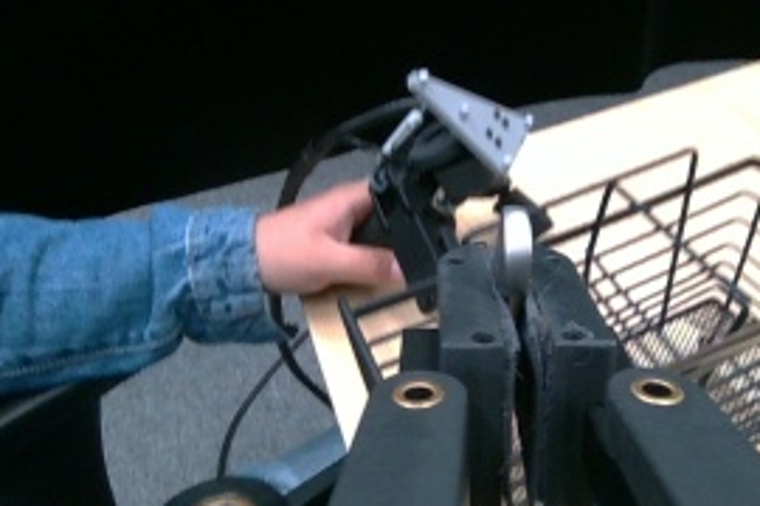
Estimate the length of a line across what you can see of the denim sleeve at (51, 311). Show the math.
Real size ≈ 10.4 cm
Opposite edges: (33, 218), (65, 381)
Apparent size = √((65 - 33)² + (381 - 218)²) = 166 px
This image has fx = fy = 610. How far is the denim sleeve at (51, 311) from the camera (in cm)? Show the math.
Distance = focal length · real size / apparent size = 610 · 10.4 / 166 = 38.2 cm
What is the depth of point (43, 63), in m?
1.17
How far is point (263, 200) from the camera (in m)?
1.46
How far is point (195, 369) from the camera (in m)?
1.25
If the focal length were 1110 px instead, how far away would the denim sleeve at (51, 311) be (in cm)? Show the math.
Distance = focal length · real size / apparent size = 1110 · 10.4 / 166 = 69.5 cm
